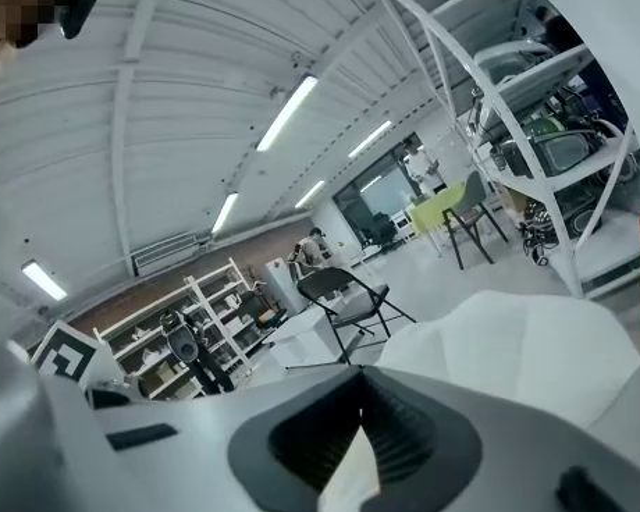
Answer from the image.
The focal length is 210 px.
How far are the spot at pixel <550, 356> and the spot at pixel <356, 120> from each other in meters? Just the number.
4.97

Is the spot at pixel <356, 120> farther from the camera than the spot at pixel <341, 323>? Yes or no?
yes

Checking: how far is the spot at pixel <227, 388> from my camera right now in meters? Just the number.
2.81

I need to know which of the spot at pixel <178, 210> and the spot at pixel <252, 121> is farther from the camera.
spot at pixel <178, 210>

